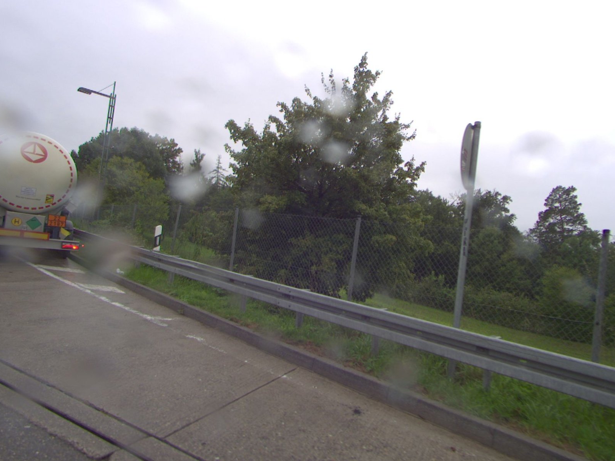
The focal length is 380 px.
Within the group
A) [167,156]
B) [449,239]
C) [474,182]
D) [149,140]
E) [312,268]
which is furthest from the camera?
[449,239]

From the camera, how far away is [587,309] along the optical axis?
110 feet

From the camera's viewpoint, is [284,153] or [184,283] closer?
[184,283]

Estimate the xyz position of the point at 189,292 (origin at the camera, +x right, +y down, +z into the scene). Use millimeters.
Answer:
(-2278, 1161, 7365)

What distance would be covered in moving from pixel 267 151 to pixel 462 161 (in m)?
10.9

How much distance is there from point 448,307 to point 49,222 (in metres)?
38.1

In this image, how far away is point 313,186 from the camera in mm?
14461

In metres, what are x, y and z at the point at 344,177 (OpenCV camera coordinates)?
(1.27, -1.73, 12.94)

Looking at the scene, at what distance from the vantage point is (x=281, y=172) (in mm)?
13334

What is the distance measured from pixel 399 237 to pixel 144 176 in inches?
1395

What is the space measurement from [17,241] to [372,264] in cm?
1092

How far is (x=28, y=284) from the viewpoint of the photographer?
7.28 meters

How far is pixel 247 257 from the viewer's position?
572 inches

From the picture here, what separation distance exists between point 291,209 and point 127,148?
33.0m

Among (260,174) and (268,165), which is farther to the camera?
(260,174)

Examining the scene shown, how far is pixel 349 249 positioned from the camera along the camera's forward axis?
12.8m

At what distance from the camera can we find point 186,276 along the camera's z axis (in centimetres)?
716

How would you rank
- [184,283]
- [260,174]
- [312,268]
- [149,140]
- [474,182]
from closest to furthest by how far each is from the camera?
[474,182], [184,283], [260,174], [312,268], [149,140]

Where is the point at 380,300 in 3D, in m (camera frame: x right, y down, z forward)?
(7.84, 7.20, 40.13)

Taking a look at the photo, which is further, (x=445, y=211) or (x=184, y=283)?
(x=445, y=211)

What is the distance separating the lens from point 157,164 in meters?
44.4

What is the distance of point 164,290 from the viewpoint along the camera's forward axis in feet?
25.7

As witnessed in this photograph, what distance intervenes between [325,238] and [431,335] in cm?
2174
